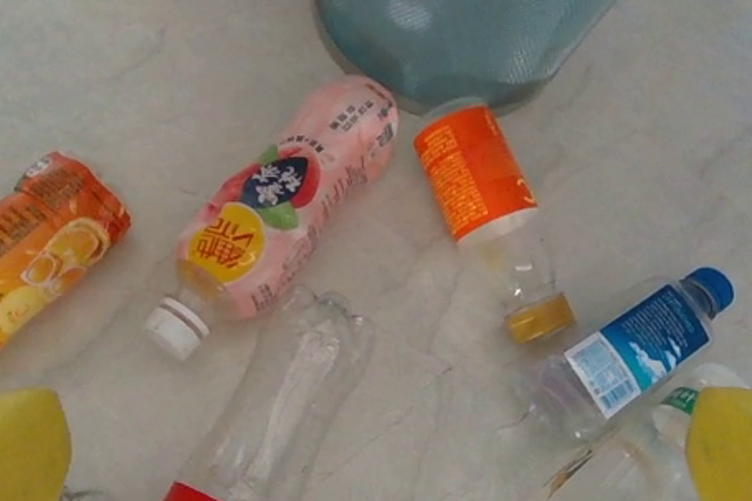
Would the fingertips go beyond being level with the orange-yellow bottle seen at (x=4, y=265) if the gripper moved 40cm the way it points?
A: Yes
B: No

A

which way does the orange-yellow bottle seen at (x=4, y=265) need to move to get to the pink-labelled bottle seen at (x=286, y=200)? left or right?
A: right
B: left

A

